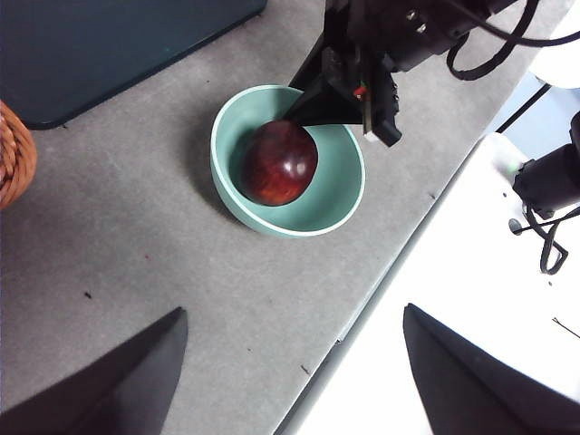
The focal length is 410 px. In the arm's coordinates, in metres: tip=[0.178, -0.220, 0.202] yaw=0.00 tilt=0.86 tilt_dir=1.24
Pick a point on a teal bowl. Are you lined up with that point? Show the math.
Teal bowl: pixel (334, 195)
Going straight down, the gripper lands at: (203, 369)
Offset right in the picture ≈ 0.084 m
Offset up in the picture ≈ 0.129 m
Picture right, in the arm's axes = (cos(yaw), sin(yaw)) = (cos(0.00), sin(0.00)) = (1.000, 0.000)
Picture up, in the arm's axes = (-sin(yaw), cos(yaw)) = (0.000, 1.000)
Move = offset right × picture right + offset up × picture up = 0.084 × (1.000, 0.000) + 0.129 × (0.000, 1.000) = (0.084, 0.129) m
New position = tip + move = (0.178, -0.220) + (0.084, 0.129) = (0.262, -0.091) m
Distance to move = √(0.084² + 0.129²) = 0.154 m
Lined up (within 0.02 m)? 0.154 ≥ 0.02, so no
